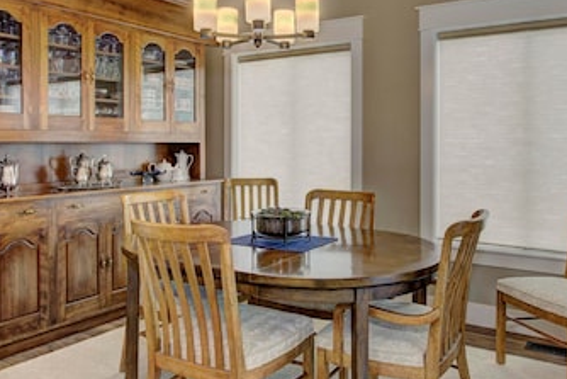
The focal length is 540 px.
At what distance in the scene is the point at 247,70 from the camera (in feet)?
16.1

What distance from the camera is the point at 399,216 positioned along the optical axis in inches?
159

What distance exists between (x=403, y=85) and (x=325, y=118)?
76 cm

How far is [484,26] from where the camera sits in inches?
139

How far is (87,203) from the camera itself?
3697mm

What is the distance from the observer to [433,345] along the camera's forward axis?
6.67ft

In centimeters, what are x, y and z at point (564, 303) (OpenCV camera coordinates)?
(138, 55, 261)

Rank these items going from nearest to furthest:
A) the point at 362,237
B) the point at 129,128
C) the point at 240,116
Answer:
1. the point at 362,237
2. the point at 129,128
3. the point at 240,116

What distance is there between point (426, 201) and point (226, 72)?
2.22 metres

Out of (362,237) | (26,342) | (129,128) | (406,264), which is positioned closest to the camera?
(406,264)

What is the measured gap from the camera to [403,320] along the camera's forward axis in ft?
6.80

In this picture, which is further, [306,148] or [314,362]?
[306,148]

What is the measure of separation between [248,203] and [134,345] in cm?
145

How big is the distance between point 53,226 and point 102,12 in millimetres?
1571

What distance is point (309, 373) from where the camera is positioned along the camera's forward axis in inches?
95.3

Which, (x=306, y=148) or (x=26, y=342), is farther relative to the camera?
(x=306, y=148)

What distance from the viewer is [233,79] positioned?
16.1ft

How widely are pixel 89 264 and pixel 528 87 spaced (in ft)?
10.5

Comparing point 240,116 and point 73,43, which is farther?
point 240,116

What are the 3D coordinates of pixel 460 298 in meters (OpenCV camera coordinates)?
(0.75, 0.45, 2.25)

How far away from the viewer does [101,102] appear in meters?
4.03

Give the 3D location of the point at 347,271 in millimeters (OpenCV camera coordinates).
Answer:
(258, 320, 2157)

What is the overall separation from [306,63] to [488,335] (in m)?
2.53
